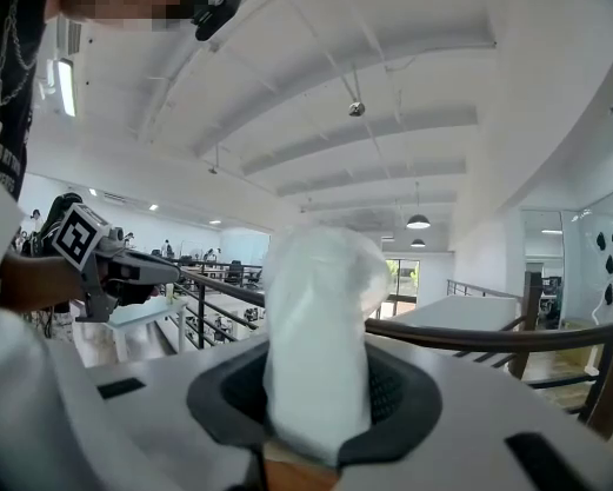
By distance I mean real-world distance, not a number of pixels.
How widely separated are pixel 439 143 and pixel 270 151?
3.703m

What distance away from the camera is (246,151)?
385.2cm

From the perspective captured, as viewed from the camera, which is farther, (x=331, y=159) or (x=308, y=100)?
(x=331, y=159)

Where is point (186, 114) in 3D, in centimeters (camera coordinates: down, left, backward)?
(-229.7, 221.6, -242.7)

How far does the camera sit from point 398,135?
2.741m

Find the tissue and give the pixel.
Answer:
[317,324]

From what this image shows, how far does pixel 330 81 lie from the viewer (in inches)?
68.04

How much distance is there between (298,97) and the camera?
2026 millimetres

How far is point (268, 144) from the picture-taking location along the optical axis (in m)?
3.553

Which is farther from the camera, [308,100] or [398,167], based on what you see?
[398,167]

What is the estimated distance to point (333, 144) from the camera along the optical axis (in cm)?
320.2

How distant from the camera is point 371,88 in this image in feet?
6.279

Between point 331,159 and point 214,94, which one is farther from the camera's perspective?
point 331,159

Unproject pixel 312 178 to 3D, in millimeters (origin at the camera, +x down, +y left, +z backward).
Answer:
(-1940, -154, -4920)

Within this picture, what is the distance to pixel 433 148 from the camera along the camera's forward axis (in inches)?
112.87

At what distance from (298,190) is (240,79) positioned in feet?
11.721

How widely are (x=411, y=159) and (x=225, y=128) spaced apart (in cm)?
398.0

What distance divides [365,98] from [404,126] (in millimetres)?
886
